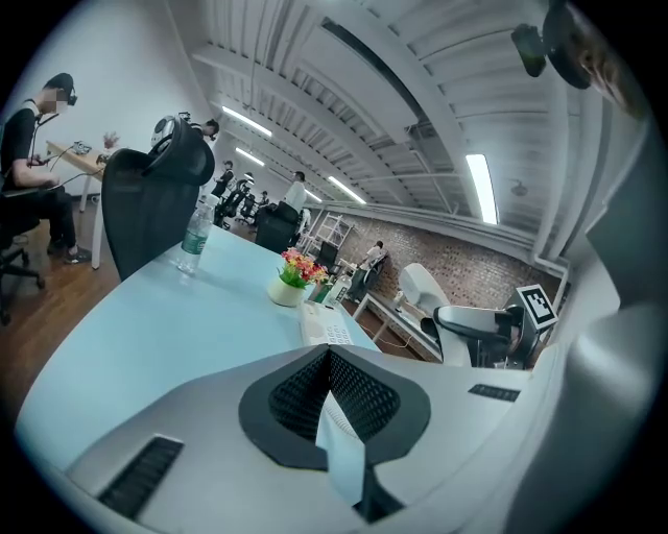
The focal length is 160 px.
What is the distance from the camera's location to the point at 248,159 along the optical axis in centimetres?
410.5

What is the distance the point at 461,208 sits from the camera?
2.310 meters

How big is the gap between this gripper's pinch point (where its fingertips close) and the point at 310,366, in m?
0.036

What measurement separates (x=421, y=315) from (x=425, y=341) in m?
0.570

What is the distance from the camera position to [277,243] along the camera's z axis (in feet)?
4.999

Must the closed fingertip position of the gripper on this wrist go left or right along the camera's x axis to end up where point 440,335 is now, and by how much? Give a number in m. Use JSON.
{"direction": "right", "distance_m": 0.132}

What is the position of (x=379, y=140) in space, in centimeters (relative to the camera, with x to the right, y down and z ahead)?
(79.9, -211.6, 219.7)

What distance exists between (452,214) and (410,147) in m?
1.420

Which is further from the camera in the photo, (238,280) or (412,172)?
(412,172)

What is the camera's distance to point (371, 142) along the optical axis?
2342 millimetres

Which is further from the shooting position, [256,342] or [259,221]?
[259,221]

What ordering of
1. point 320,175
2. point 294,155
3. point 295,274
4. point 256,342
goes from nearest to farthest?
point 256,342 < point 295,274 < point 294,155 < point 320,175

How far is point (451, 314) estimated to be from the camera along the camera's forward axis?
0.162 m

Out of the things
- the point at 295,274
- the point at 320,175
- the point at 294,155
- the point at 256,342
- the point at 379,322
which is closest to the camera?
the point at 256,342

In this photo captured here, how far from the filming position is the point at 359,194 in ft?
14.221

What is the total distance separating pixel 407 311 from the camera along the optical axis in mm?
1726

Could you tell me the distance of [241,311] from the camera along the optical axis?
374 mm

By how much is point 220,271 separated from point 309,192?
544.9 centimetres

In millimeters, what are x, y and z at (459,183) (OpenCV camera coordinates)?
(1949, -1257, 1857)

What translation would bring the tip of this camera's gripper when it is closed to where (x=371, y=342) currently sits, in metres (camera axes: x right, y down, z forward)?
(0.150, 0.263, 0.483)

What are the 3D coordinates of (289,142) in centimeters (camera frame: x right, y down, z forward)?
(-102.1, -296.2, 316.5)

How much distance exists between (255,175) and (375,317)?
5390 millimetres

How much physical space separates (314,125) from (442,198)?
2811 mm

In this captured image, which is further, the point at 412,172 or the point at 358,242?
the point at 358,242

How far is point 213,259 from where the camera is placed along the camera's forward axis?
1.689 ft

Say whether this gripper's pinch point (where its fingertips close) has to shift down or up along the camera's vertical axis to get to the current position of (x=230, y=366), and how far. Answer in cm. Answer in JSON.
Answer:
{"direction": "down", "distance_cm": 12.5}

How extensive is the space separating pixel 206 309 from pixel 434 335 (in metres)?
0.448
